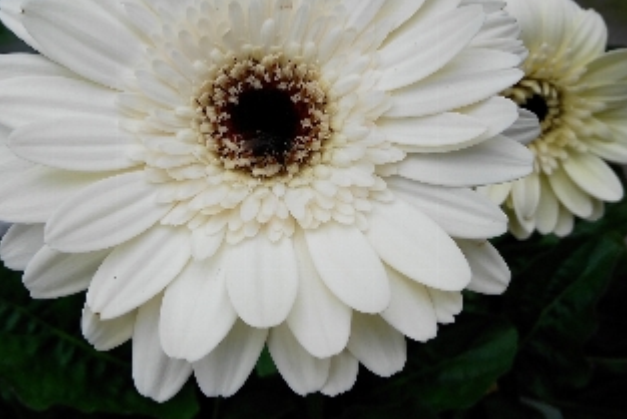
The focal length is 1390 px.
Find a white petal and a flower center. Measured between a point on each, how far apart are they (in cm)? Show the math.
White petal: at (469, 165), depth ≈ 23.9 cm
Flower center: at (265, 115), depth ≈ 26.7 cm
Gap in the image plane ≈ 3.7 cm
Depth gap = 26.7 − 23.9 = 2.8 cm
Total distance = √(gap in the image plane² + depth gap²) = √(3.7² + 2.8²) = 4.6 cm
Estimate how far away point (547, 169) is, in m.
0.32
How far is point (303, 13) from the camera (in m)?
0.25
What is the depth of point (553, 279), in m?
0.33
